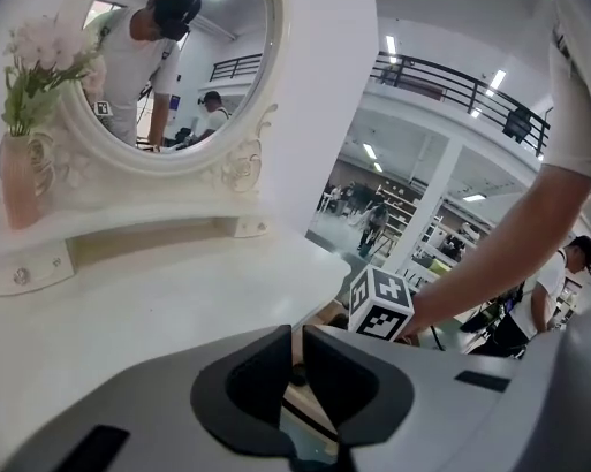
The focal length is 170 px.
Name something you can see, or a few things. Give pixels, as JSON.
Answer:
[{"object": "oval mirror", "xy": [181, 50]}]

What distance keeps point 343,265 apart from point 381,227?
368.0cm

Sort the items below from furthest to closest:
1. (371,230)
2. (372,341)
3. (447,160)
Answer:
(371,230) > (447,160) > (372,341)

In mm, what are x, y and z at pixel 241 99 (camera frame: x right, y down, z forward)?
(-157, -396, 420)

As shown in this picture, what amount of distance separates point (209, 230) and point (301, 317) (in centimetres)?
35.0

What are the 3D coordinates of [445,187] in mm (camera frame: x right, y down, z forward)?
(2208, -744, 2056)

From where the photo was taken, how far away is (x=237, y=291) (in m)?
0.325

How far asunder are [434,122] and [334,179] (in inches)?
107.89

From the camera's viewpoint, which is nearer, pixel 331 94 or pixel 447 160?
pixel 331 94

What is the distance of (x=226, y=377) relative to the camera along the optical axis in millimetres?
52

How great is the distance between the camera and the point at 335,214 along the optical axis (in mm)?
4538

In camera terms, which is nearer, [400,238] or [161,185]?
[161,185]

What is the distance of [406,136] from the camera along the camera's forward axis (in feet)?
8.961

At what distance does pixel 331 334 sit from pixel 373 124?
4.036 metres

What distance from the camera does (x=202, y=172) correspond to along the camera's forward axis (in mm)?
417

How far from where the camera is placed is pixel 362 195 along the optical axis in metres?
4.164

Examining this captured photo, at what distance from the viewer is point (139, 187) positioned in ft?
0.979

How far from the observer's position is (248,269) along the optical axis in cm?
39.6
